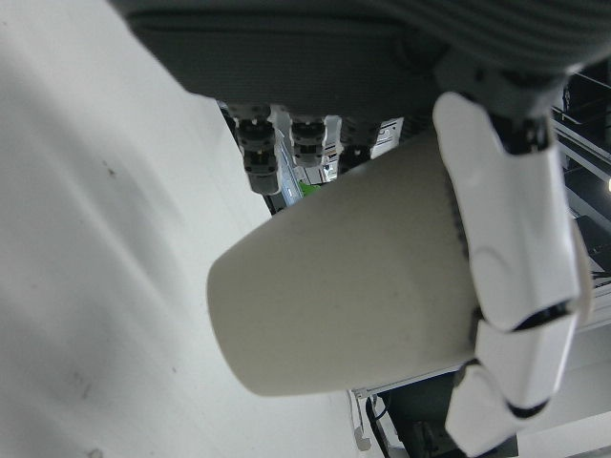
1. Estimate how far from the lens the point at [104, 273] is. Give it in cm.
That's 20.1 centimeters.
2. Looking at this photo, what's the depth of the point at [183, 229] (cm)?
It's roughly 30.6 centimeters from the lens.
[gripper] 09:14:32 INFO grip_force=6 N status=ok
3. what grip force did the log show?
the log showed a grip force of 6 N.
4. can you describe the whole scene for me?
a robot hand with white and dark finger segments is holding a plain, pale cup over a white surface. the background on the right is cluttered, with dark equipment, a bit of bright green and some black items lower down.
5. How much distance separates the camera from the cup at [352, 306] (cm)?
Estimated at 11.0 centimeters.
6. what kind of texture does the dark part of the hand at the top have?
it has fine parallel ridges running across it.
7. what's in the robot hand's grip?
a pale beige cup
